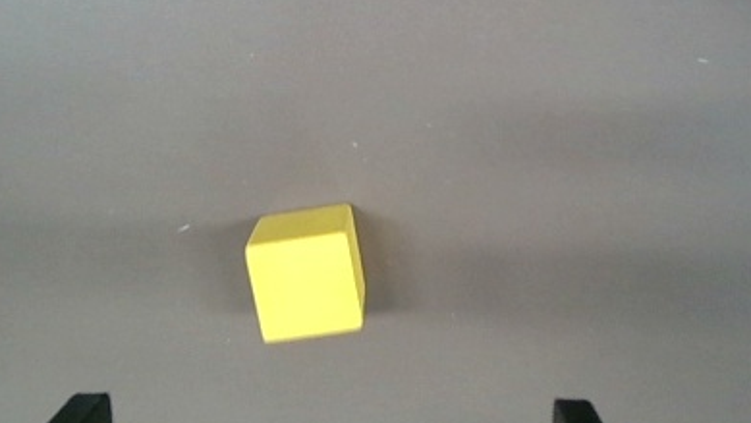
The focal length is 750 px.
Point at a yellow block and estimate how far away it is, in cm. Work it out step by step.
Position in the image: (304, 267)
Edge pixels: (295, 211), (315, 335)
Apparent size = sqrt((315 - 295)^2 + (335 - 211)^2) = 126 px
Real size ≈ 6.4 cm
Distance from the camera = focal length * real size / apparent size = 750 * 6.4 / 126 = 38.1 cm
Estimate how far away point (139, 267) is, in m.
0.408
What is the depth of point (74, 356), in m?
0.419
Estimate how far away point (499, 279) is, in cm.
40.6
